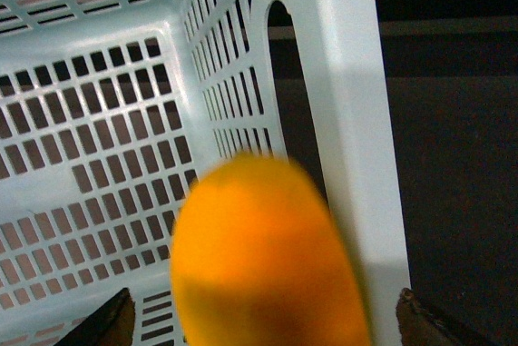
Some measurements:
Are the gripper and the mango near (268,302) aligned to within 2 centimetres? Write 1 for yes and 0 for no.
1

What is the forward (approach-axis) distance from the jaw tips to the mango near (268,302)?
7 millimetres

